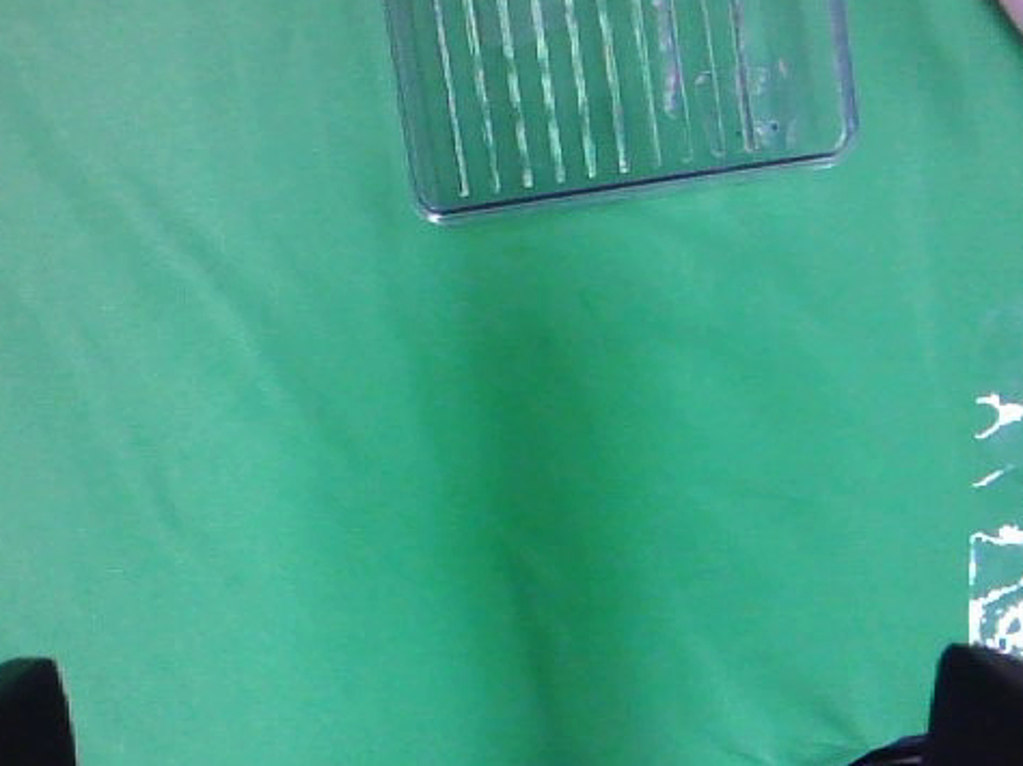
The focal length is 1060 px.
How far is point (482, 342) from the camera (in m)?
0.368
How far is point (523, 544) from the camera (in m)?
0.372
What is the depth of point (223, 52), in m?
0.359
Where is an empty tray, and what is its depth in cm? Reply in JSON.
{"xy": [624, 87], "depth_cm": 36.4}
